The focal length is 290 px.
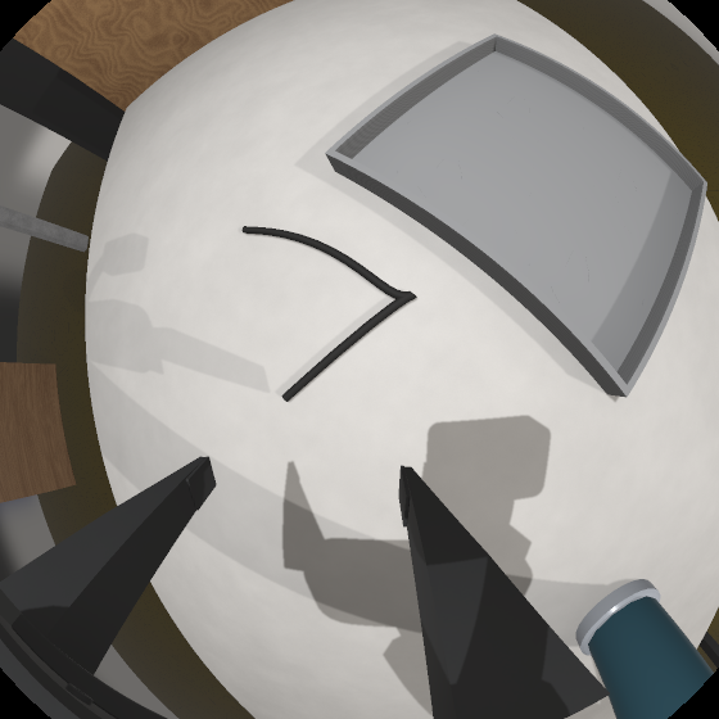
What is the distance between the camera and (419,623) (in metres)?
0.17

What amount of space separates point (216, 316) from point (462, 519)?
239 millimetres

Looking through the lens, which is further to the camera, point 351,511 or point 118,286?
point 118,286

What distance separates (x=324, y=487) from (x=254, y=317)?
0.437ft

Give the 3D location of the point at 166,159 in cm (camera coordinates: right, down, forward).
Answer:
(-24.8, -25.6, 25.9)

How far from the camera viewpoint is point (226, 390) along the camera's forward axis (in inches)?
8.42

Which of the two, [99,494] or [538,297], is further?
[99,494]

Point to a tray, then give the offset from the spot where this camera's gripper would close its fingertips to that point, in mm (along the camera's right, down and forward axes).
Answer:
(541,195), offset (154, -167, 45)

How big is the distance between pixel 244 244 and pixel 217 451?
171 millimetres

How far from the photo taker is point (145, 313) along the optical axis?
0.801ft

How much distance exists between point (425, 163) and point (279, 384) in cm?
19.4

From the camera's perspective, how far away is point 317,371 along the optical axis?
0.624 ft

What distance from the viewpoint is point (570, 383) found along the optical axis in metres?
0.16

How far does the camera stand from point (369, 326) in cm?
18.3

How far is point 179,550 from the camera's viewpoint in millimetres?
229

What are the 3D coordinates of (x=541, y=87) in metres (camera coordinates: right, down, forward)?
(0.172, -0.258, 0.154)

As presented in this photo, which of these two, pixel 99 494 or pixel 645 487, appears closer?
pixel 645 487

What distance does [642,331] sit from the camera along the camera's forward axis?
136 mm
